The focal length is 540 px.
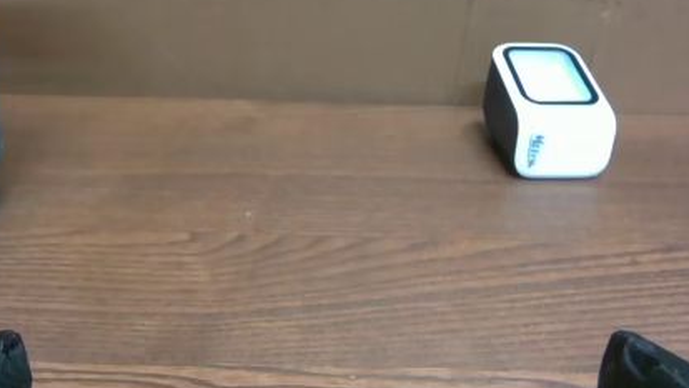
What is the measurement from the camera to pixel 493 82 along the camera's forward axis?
0.529 m

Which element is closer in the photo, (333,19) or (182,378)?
(182,378)

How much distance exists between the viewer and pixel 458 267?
389 mm

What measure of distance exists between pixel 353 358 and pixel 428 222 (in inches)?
5.91

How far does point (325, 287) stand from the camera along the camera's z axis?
1.190 feet

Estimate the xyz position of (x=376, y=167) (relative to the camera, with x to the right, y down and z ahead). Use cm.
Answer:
(2.9, -2.5, 50.1)

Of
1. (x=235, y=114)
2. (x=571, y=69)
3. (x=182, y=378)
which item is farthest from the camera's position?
(x=235, y=114)

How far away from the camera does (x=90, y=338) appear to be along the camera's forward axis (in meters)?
0.310

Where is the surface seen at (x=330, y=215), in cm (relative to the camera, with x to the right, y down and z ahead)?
(-1.2, 1.7, 43.2)

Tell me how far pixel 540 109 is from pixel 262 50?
300 millimetres

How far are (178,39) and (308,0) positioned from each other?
5.96 inches

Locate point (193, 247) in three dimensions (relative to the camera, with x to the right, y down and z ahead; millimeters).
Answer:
(-110, 38, 388)

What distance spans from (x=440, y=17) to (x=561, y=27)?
0.438 ft

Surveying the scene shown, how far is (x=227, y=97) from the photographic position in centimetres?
61.8

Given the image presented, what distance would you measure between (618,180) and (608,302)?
0.177 meters

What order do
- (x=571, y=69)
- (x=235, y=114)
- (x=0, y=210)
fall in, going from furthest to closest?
(x=235, y=114) → (x=571, y=69) → (x=0, y=210)

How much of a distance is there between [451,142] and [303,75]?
0.610ft

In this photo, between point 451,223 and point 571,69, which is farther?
point 571,69

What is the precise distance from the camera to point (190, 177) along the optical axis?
0.467 m

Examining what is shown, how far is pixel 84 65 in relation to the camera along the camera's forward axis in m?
0.595

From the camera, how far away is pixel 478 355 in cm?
32.4

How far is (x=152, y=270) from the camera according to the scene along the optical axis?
362 millimetres
